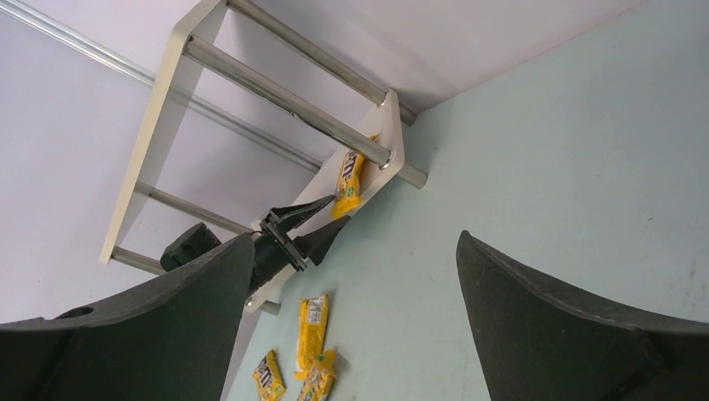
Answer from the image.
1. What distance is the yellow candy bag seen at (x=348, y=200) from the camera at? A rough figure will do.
~49 centimeters.
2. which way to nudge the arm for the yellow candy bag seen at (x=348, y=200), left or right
Left.
